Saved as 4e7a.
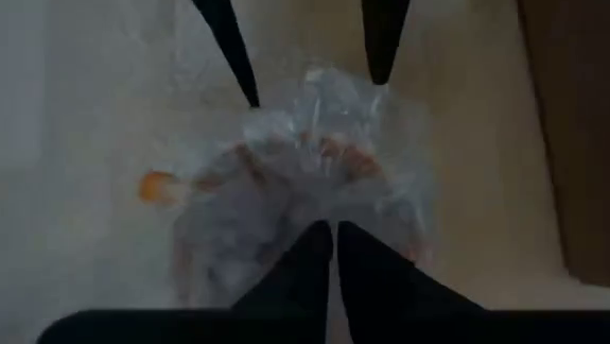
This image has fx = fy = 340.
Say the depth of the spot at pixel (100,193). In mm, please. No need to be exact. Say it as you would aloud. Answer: Two hundred twelve millimetres.
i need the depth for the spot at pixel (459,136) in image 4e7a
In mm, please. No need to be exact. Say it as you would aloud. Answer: Two hundred forty-seven millimetres.
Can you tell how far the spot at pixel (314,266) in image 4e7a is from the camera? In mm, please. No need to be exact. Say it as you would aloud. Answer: Seventy-one millimetres.
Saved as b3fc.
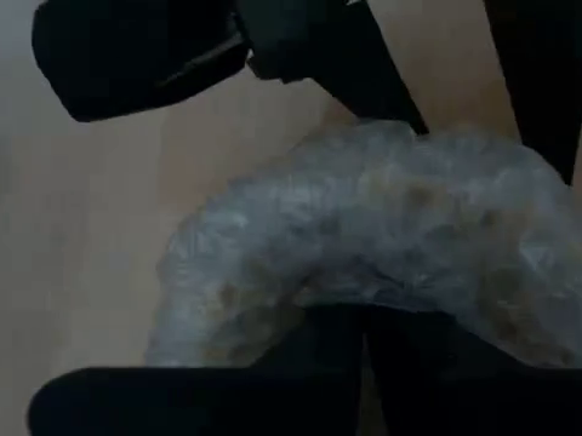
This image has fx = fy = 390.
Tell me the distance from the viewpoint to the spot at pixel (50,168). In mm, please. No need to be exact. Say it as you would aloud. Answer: One hundred ninety millimetres.
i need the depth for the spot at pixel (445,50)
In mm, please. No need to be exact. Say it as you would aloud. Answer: One hundred fifty-four millimetres.
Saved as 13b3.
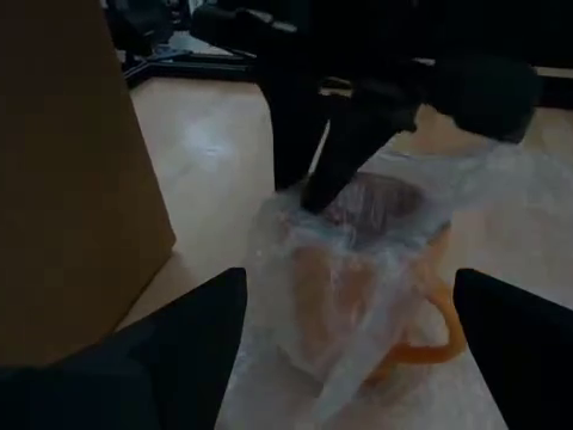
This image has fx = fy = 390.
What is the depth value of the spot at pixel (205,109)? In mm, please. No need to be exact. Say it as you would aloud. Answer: Five hundred sixty-two millimetres.
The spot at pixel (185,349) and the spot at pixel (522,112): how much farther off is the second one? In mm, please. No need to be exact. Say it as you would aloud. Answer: Eighty millimetres.
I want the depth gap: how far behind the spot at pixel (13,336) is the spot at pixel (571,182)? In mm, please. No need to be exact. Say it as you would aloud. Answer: One hundred seventy-nine millimetres.
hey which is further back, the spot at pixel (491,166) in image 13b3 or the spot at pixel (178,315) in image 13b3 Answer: The spot at pixel (491,166) in image 13b3.
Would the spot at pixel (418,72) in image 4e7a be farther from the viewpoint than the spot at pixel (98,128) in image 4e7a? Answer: Yes.
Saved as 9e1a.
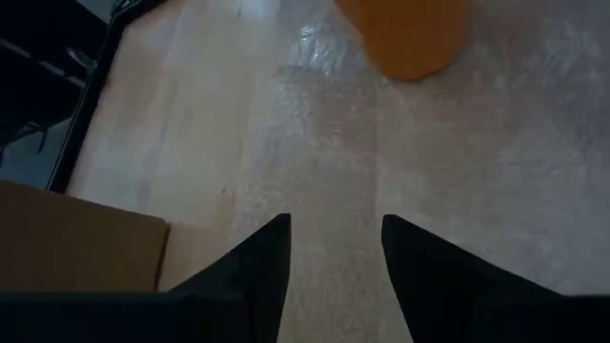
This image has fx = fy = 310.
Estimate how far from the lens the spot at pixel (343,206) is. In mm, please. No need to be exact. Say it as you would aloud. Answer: Two hundred twenty-one millimetres.
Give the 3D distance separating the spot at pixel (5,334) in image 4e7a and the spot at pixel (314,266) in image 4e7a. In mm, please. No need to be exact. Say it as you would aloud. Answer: Two hundred twenty-one millimetres.
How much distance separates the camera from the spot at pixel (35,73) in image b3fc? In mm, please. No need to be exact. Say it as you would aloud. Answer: One hundred ninety-six millimetres.
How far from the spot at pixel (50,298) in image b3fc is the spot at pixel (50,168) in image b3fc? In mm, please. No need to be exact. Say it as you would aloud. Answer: Fifty-nine millimetres.
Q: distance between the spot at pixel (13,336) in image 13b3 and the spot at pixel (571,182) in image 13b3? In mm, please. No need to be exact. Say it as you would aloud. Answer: Four hundred seventy-six millimetres.
